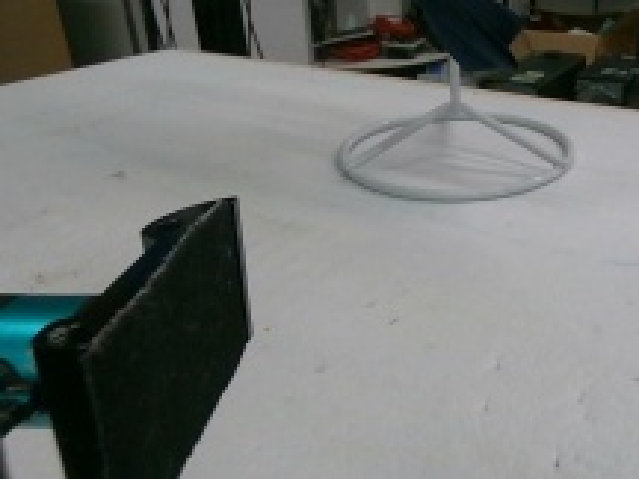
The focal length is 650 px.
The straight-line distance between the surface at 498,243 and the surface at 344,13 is 311.9 cm.
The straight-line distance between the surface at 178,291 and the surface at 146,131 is 40.5 cm.
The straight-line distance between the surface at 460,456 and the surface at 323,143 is 26.7 cm.
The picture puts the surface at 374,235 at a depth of 28.9 cm.
